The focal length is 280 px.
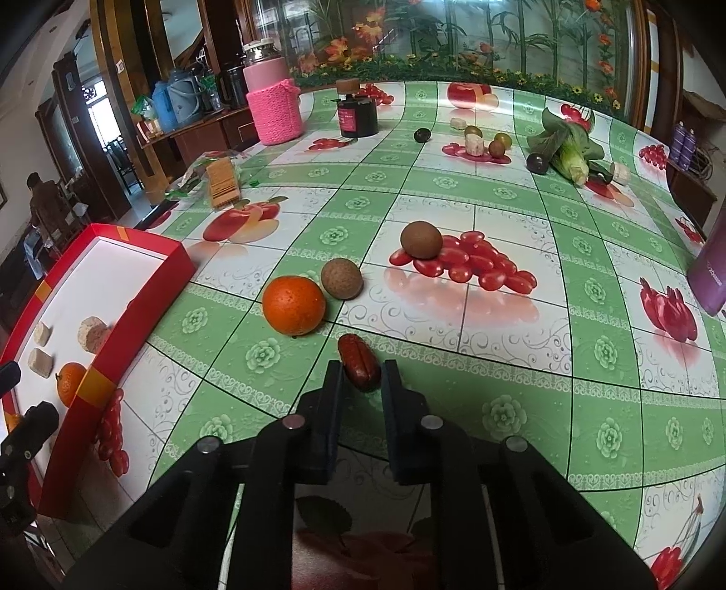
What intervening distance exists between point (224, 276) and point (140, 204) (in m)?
3.557

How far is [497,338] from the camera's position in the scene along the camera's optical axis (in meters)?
0.133

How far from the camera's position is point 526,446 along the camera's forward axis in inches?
2.42

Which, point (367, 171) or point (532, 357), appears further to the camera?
point (367, 171)

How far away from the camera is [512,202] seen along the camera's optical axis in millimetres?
212

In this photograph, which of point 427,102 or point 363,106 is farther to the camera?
point 427,102

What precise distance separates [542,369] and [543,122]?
1.029 feet

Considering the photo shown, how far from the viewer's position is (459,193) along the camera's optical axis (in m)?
0.225

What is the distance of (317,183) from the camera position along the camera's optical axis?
0.870ft

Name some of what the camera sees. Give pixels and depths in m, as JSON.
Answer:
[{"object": "tablecloth", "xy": [499, 363], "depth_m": 0.124}]

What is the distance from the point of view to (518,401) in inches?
4.35

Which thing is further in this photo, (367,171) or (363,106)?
(363,106)

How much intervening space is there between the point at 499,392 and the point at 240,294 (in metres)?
0.166

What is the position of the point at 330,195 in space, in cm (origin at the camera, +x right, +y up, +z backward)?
(-2.7, 9.6, -24.6)

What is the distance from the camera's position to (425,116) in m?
0.391

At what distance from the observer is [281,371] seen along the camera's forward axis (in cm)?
13.7

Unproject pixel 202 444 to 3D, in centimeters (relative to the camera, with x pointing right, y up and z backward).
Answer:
(-4.5, -4.1, -6.3)

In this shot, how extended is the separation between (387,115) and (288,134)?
0.175 meters
